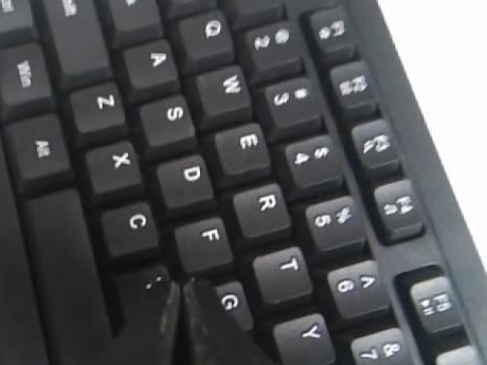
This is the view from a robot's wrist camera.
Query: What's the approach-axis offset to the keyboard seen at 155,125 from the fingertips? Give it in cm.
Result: 5.3 cm
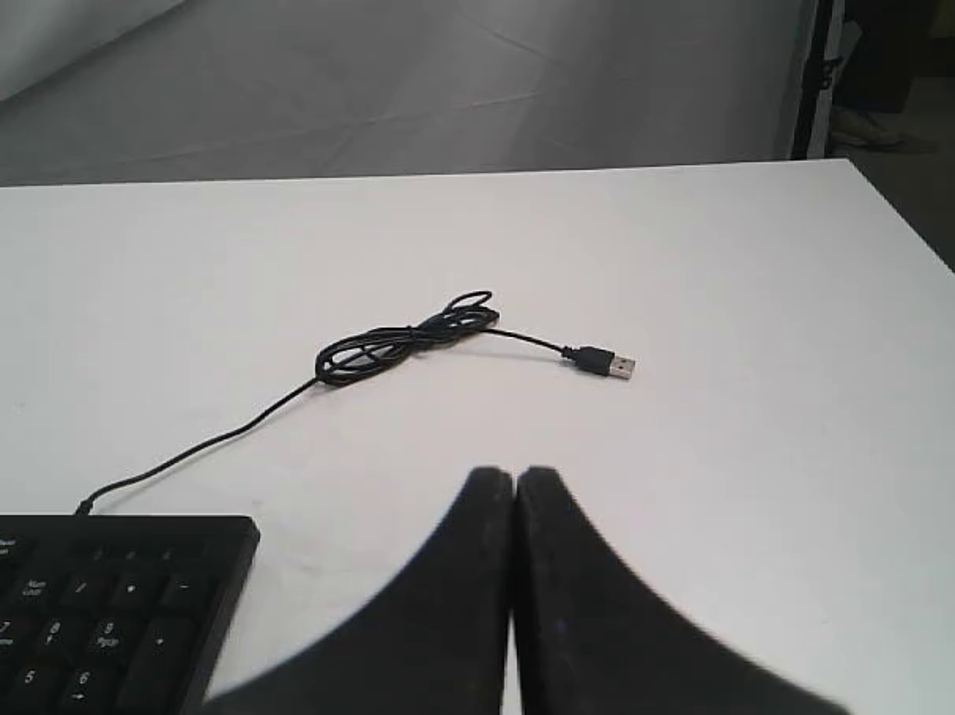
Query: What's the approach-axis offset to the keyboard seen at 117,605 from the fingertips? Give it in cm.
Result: 13.3 cm
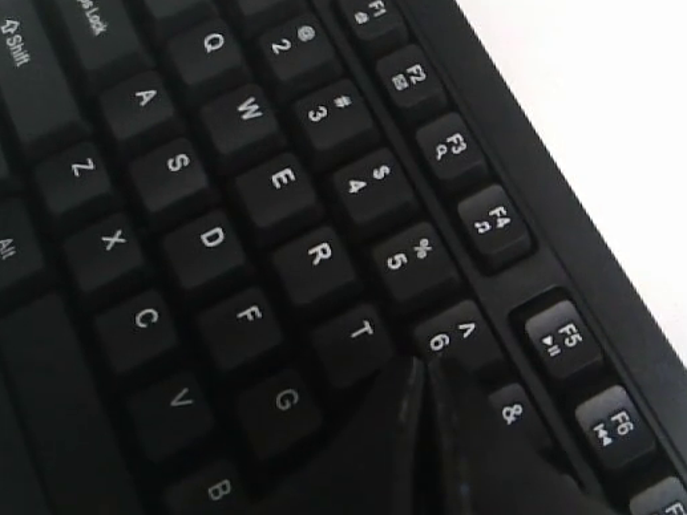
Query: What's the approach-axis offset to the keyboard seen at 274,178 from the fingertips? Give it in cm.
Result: 4.0 cm
